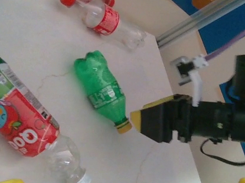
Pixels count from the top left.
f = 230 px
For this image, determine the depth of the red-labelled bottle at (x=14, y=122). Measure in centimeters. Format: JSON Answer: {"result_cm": 26.7}
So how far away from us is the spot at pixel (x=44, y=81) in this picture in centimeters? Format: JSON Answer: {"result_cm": 38.8}
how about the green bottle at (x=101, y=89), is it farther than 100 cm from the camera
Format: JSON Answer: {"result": false}
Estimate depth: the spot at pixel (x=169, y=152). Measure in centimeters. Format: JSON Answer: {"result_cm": 59.4}
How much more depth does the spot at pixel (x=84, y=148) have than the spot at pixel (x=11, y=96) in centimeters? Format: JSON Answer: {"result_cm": 12.5}
